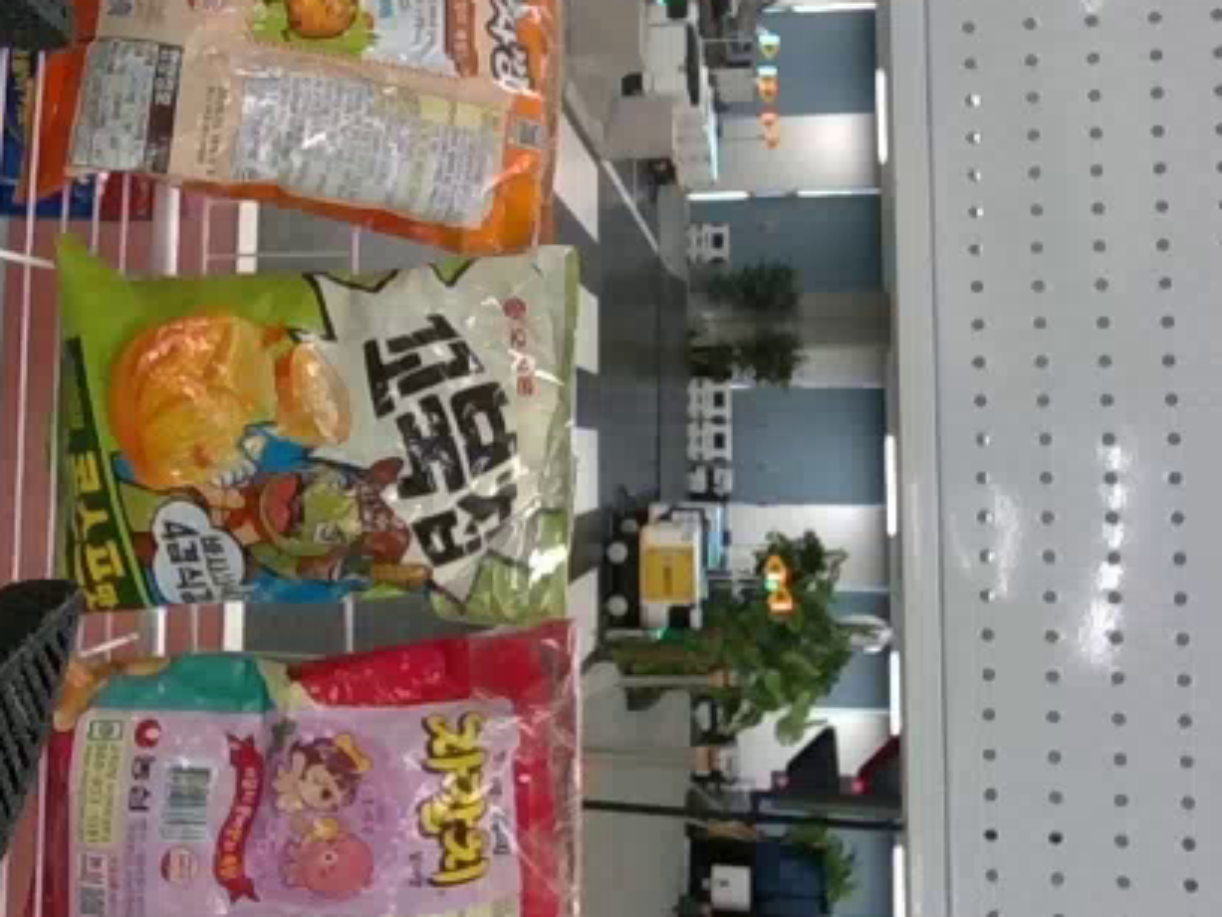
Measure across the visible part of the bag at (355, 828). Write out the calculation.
Real size: about 21.1 cm
Opposite edges: (43, 828), (575, 828)
Size in the image = 575 - 43 = 532 px
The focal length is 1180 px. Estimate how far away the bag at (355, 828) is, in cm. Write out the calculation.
Depth = focal length * real size / size in the image = 1180 * 21.1 / 532 = 46.8 cm
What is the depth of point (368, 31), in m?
0.495
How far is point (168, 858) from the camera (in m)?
0.446
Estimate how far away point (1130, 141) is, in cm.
48.7
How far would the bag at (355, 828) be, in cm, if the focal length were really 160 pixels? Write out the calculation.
Depth = focal length * real size / size in the image = 160 * 21.1 / 532 = 6.3 cm
